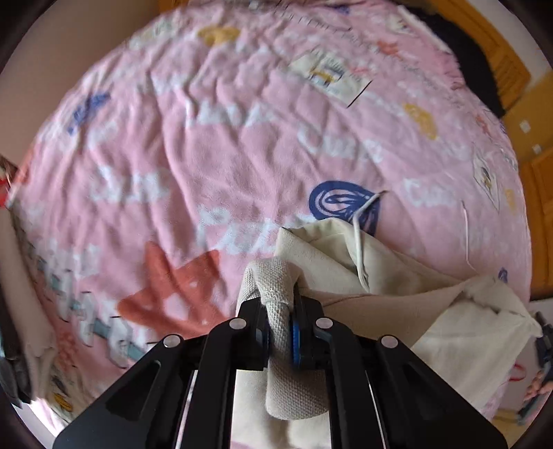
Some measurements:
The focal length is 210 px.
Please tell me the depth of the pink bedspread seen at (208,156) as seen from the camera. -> about 27.0 cm
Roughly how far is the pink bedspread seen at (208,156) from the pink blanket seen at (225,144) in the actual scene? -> about 2.9 cm
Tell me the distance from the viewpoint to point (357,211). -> about 27.3 cm
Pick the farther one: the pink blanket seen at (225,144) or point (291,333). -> the pink blanket seen at (225,144)
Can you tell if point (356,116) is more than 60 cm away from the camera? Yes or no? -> no
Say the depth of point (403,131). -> about 32.7 cm
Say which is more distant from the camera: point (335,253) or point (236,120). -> point (236,120)
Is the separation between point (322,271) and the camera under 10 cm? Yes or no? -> no
